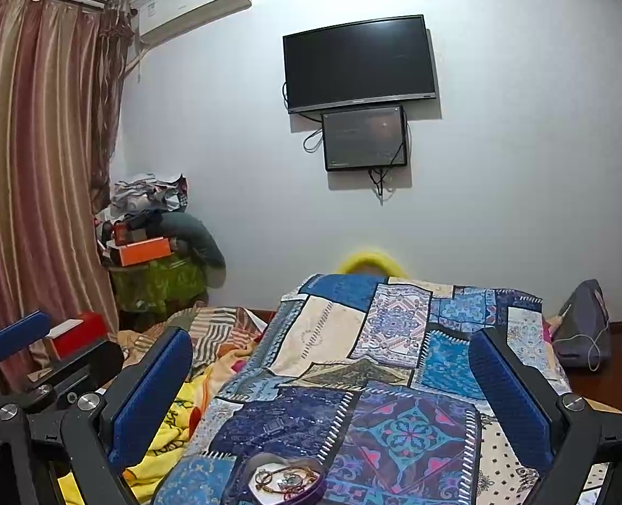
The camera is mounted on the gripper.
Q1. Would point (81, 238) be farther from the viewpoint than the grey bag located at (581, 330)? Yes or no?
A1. yes

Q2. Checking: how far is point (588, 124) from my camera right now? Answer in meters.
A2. Estimated at 1.118 m.

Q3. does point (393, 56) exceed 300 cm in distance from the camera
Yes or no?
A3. no

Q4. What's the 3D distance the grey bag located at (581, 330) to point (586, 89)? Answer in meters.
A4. Approximately 1.181 m.

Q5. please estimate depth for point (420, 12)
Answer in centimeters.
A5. It's roughly 127.0 cm from the lens.

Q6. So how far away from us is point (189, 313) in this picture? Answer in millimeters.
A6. Its depth is about 1331 mm.

